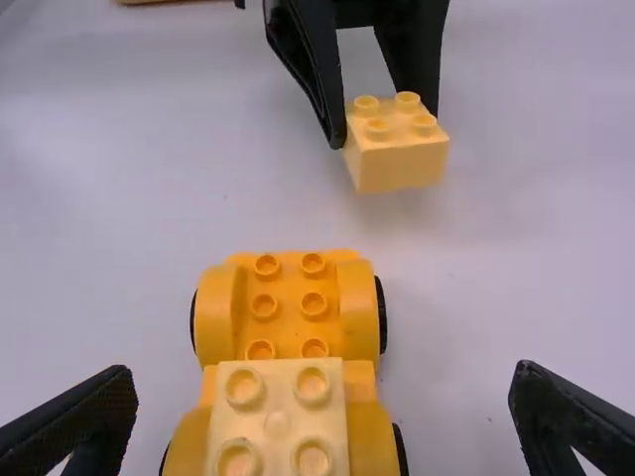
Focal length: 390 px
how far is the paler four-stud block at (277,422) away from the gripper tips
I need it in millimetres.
14
